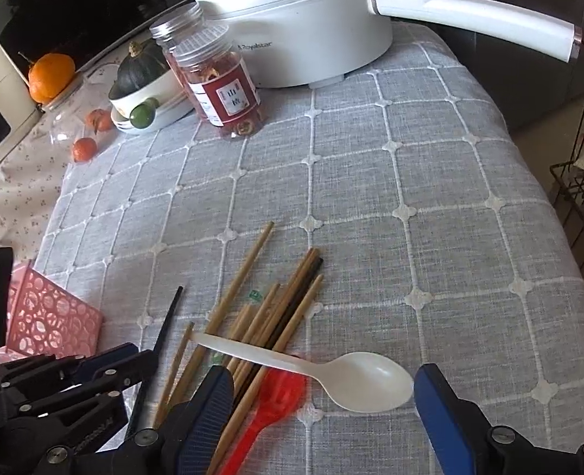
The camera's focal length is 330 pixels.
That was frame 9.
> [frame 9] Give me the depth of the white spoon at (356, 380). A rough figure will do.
0.18 m.
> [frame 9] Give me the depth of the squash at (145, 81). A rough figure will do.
0.38 m.
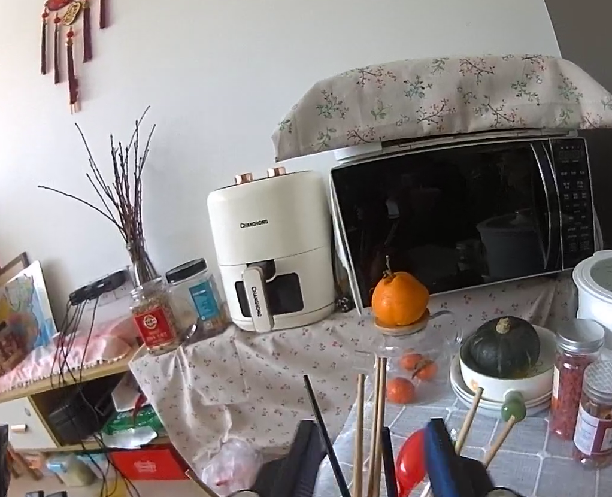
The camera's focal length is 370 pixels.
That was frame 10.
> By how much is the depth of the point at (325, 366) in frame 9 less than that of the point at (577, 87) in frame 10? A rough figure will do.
0.26 m.
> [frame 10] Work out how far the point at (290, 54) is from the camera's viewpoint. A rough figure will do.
0.84 m.
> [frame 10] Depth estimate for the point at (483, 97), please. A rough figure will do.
0.49 m.
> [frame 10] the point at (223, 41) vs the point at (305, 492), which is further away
The point at (223, 41).
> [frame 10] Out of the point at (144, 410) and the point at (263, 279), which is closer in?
The point at (263, 279).
